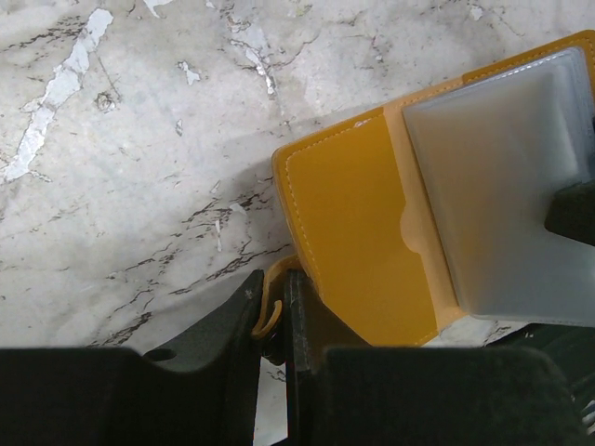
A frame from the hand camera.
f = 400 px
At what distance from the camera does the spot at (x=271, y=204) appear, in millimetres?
156 millimetres
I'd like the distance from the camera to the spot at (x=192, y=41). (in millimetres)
141 millimetres
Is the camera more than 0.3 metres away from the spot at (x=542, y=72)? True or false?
false
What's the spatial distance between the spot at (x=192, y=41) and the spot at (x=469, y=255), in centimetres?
13.6 centimetres
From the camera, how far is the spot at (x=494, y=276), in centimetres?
16.6 centimetres
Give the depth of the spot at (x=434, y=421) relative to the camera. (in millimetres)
30 millimetres
